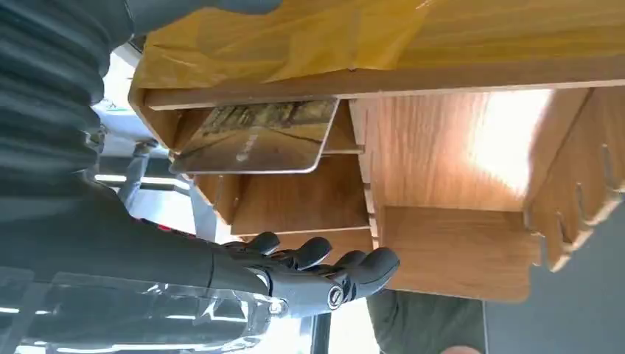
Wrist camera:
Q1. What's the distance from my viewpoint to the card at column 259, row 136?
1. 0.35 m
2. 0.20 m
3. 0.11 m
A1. 3

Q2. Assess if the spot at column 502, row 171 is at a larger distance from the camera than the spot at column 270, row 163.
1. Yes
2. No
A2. 1

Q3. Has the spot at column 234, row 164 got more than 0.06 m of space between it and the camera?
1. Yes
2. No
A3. 1

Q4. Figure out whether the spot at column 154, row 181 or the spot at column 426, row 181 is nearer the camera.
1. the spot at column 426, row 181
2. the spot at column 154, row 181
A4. 1

